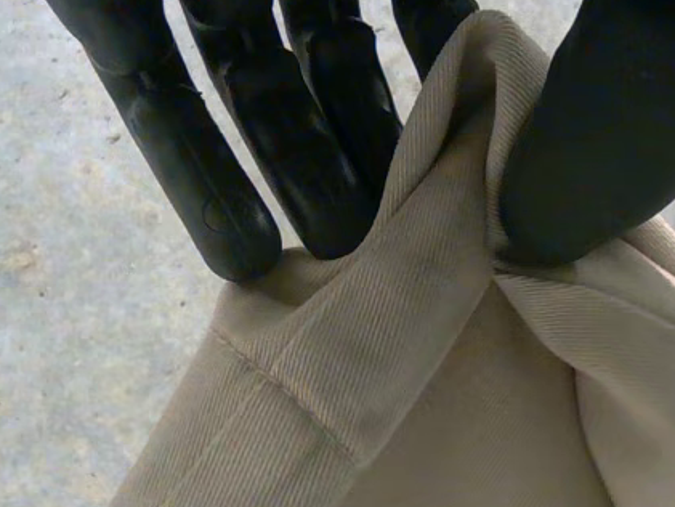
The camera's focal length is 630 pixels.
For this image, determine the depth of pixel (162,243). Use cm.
63.0 cm

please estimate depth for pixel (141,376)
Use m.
0.616 m

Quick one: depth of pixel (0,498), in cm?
58.3 cm

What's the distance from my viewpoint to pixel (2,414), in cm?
59.0 cm

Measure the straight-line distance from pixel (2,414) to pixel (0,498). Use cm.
7.3 cm

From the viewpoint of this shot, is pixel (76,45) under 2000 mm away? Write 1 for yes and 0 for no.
1

